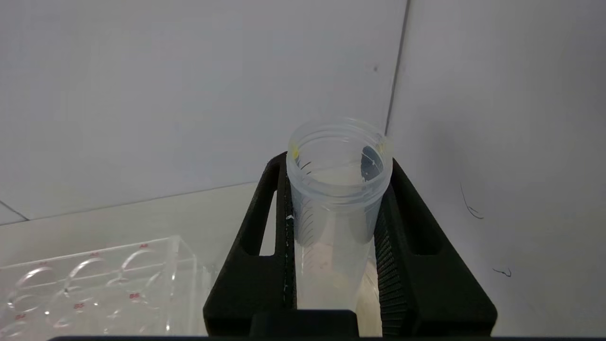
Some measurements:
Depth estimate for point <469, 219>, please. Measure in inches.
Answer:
7.9 inches
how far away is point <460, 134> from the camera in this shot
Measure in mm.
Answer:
194 millimeters
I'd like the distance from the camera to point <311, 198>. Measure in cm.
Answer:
13.2 centimeters
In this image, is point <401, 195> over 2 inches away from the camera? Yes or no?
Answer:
yes
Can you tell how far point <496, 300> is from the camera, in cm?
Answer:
18.6 centimeters
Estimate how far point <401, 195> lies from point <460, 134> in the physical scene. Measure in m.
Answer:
0.082 meters
